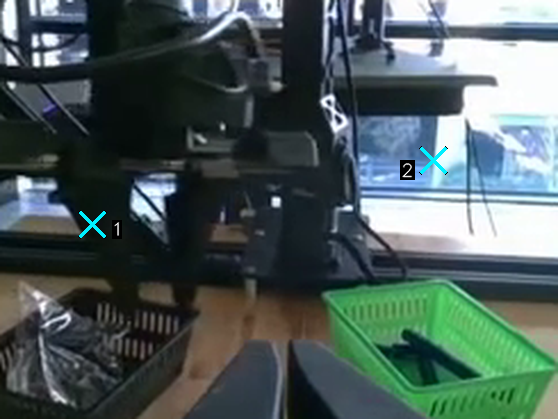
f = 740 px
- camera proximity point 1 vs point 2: Point 1
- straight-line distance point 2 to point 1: 3301 mm
